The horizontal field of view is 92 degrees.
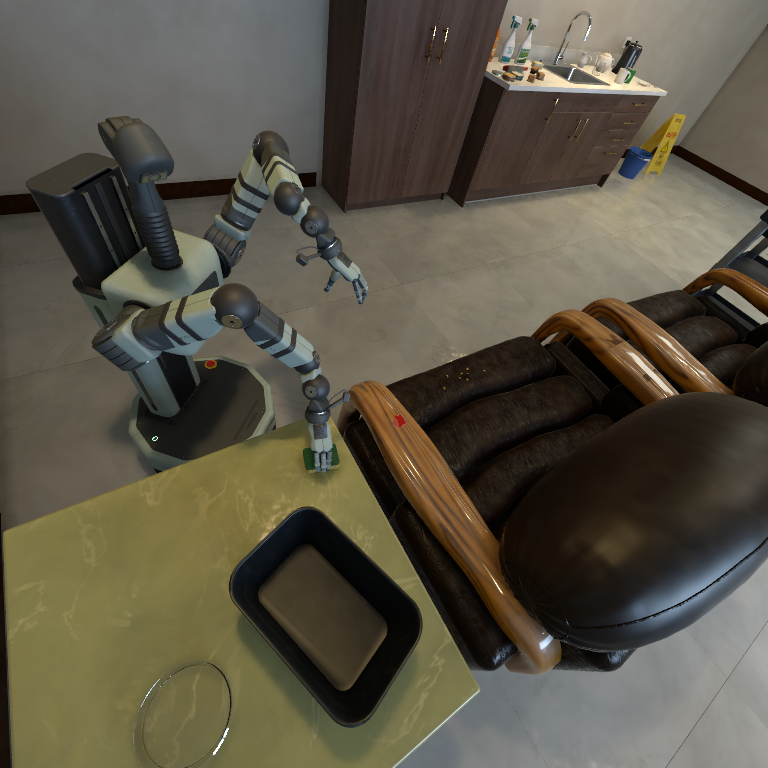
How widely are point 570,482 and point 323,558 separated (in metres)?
0.615

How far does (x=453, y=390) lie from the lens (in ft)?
4.775

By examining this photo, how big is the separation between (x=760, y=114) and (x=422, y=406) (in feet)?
21.832

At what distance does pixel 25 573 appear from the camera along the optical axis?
0.790 meters

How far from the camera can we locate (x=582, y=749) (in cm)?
122.3

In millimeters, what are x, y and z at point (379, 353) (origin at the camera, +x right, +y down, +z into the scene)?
(-26, -173, 2097)

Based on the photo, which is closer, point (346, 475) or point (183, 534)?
point (183, 534)

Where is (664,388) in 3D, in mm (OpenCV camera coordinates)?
(1054, 17, 1386)

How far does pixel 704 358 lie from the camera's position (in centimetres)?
192.4

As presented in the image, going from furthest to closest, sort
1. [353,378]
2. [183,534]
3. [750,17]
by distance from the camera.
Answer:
1. [750,17]
2. [353,378]
3. [183,534]

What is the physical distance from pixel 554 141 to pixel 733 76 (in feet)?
12.518

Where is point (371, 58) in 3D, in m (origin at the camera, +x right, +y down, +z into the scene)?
(-0.073, -1.913, 2.168)

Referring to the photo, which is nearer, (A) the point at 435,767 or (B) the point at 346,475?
(B) the point at 346,475

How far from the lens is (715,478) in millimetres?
773

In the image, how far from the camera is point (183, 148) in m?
2.419

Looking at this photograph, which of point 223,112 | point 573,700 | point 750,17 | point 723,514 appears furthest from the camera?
point 750,17

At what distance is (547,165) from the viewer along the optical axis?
345.1 cm

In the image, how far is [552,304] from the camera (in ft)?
8.794

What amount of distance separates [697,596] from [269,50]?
317.3 centimetres

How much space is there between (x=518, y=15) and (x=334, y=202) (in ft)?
6.578

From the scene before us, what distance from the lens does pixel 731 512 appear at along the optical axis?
72.7cm

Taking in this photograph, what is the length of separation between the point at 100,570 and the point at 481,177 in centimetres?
350.4
